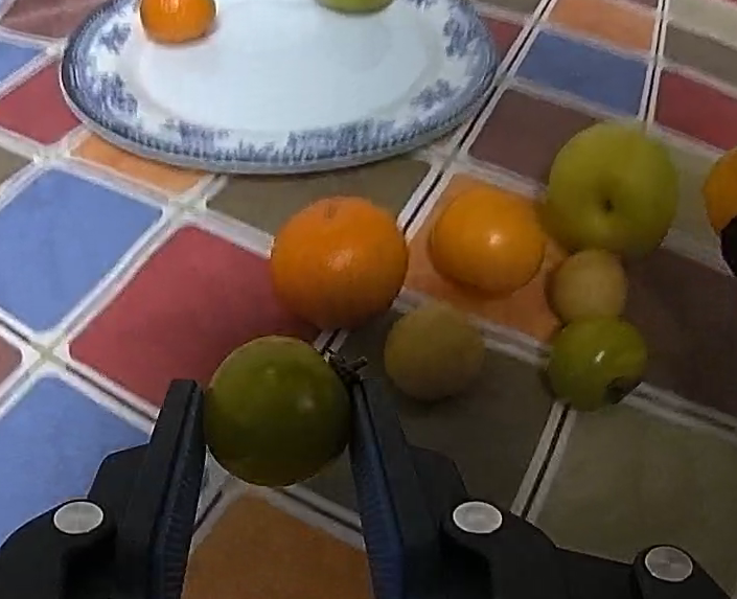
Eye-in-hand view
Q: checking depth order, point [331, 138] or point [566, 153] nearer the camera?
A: point [566, 153]
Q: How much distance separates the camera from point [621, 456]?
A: approx. 180 millimetres
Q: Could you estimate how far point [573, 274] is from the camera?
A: approx. 199 millimetres
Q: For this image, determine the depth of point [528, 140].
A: approx. 273 millimetres
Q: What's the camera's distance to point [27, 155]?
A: approx. 250 millimetres
